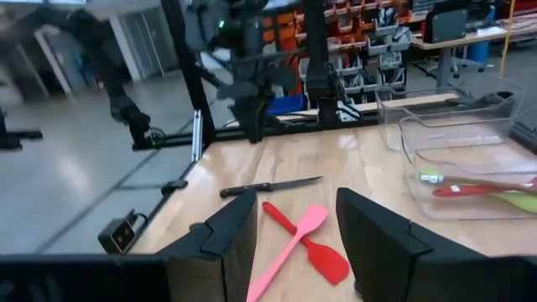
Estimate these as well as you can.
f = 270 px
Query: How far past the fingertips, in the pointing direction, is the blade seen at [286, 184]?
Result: 39.8 cm
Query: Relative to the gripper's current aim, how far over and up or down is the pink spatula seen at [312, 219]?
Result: 5.8 cm right, then 19.8 cm down
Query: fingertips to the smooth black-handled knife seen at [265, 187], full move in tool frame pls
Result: 2.0 cm left, then 20.4 cm down, then 39.4 cm forward
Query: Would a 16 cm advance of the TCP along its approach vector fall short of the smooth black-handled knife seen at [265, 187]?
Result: yes
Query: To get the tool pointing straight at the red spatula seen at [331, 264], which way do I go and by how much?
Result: 7.2 cm right, then 21.5 cm down
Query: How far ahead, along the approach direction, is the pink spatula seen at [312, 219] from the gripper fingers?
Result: 27.4 cm
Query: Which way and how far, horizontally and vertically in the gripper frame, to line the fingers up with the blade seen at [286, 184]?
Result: 2.3 cm right, then 20.0 cm down
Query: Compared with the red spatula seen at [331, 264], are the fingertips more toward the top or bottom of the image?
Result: top
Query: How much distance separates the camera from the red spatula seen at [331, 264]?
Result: 36.5 cm
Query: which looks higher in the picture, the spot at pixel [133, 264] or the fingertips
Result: the fingertips
